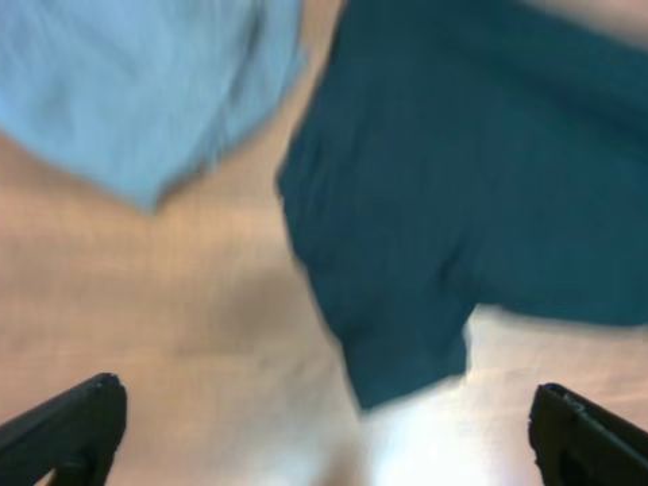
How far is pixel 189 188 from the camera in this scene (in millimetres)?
465

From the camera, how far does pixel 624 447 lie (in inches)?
2.58

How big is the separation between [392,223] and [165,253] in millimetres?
239

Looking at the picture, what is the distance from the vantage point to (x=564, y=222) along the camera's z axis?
0.435 meters

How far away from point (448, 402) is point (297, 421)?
0.508 ft

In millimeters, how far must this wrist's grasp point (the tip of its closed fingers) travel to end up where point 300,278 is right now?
359

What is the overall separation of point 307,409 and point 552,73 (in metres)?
0.426

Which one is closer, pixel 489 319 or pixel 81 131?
pixel 81 131

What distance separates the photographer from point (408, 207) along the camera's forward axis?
447 mm

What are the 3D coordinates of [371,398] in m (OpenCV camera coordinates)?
(0.049, 0.158, 0.443)

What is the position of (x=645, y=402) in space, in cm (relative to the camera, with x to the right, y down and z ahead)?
(31.9, 15.8, 42.4)

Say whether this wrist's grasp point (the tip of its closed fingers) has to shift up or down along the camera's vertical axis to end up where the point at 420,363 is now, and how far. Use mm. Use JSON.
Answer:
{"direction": "down", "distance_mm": 88}

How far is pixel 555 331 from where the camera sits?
1.419ft

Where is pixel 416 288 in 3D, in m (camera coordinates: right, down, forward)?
(0.094, 0.046, 0.444)

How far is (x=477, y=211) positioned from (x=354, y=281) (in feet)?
0.471

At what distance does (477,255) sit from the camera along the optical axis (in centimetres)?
44.0

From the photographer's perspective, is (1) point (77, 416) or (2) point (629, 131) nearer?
(1) point (77, 416)

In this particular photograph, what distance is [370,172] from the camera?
1.481 ft

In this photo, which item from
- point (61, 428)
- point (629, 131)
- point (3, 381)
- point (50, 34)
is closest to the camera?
point (61, 428)

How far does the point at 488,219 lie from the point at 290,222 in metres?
0.201

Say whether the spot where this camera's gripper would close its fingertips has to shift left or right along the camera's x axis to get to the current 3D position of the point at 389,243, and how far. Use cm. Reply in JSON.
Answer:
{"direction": "right", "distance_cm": 6.6}

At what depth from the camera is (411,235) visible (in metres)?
0.446

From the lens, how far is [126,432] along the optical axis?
0.462 metres

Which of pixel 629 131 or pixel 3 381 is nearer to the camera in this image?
pixel 629 131

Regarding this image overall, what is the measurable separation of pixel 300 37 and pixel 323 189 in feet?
0.523

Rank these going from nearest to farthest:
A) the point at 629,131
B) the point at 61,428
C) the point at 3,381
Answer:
the point at 61,428 → the point at 629,131 → the point at 3,381

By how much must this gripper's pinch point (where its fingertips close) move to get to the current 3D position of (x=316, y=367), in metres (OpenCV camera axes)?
(-0.008, 0.094, 0.354)
